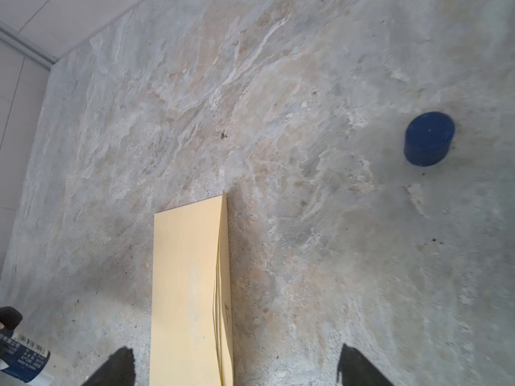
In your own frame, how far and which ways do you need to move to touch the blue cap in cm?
right 12.3 centimeters, then up 6.1 centimeters, then forward 9.7 centimeters
